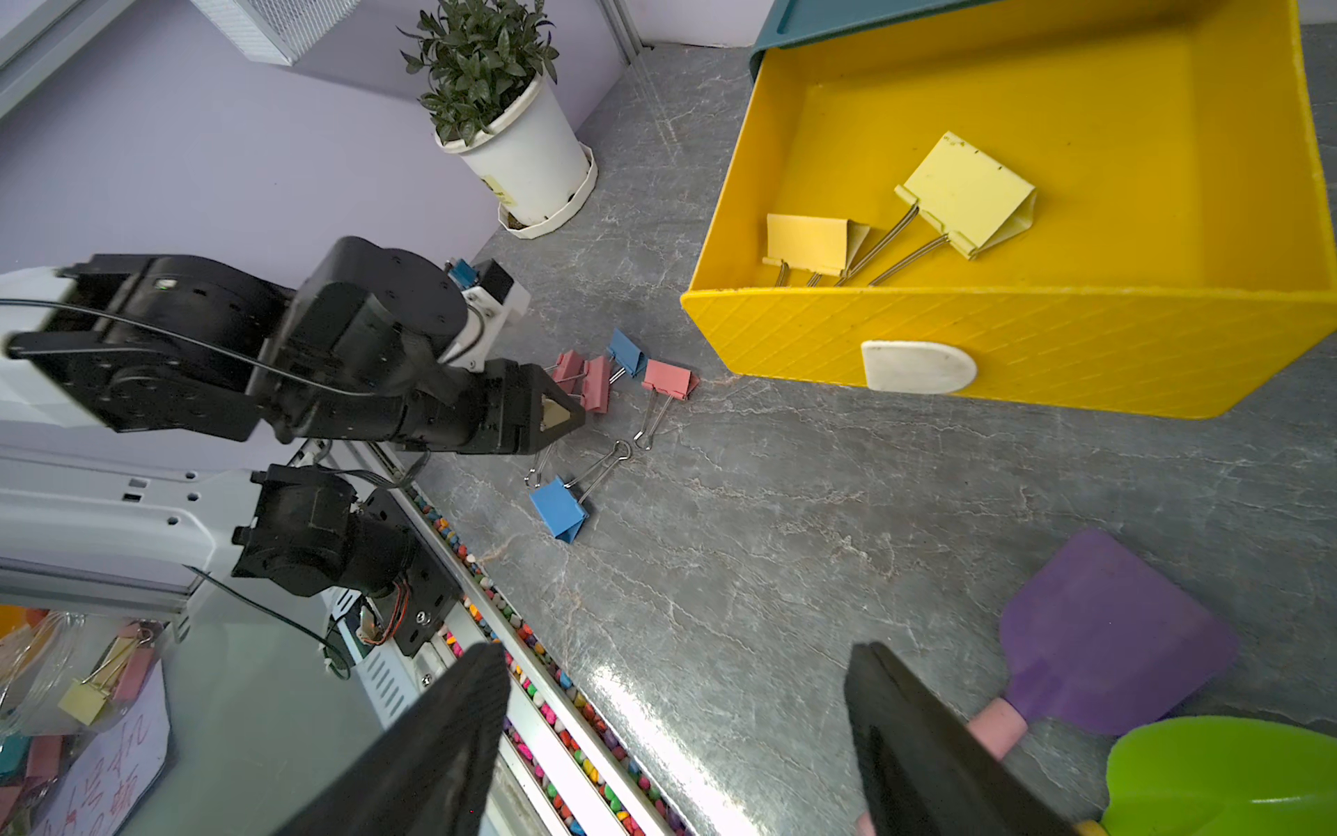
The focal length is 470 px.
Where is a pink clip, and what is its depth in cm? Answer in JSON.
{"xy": [601, 367], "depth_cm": 46.3}
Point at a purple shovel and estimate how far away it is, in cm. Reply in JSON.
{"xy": [1111, 646], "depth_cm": 24.3}
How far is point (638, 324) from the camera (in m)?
0.503
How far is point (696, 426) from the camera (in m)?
0.418
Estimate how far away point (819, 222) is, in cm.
22.9
